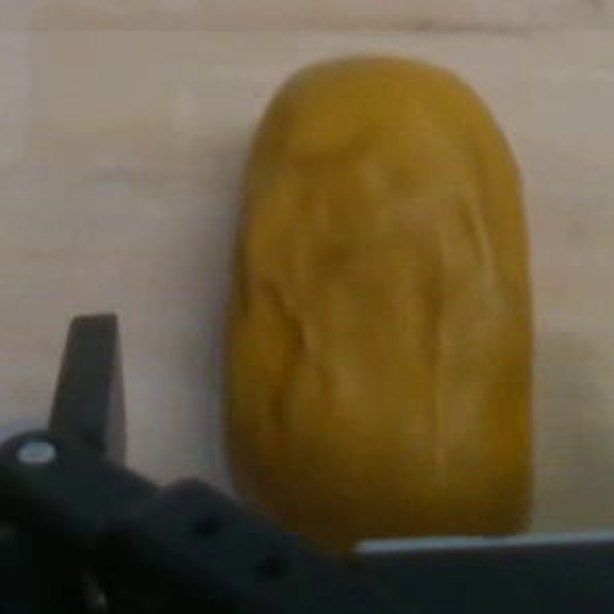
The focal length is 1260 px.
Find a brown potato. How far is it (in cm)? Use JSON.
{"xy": [383, 287], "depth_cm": 19.8}
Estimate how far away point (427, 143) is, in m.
0.210
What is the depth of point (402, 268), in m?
0.199
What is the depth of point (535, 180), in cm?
25.0
